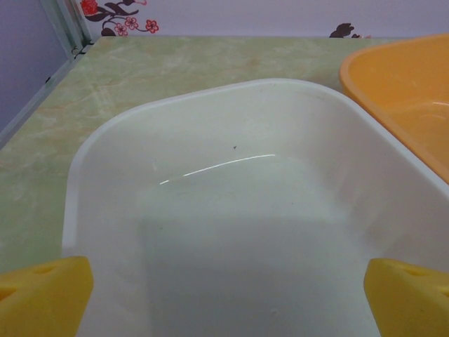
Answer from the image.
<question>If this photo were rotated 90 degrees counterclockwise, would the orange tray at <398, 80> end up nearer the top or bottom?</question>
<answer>Top.</answer>
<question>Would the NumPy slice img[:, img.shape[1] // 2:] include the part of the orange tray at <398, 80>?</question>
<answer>Yes.</answer>
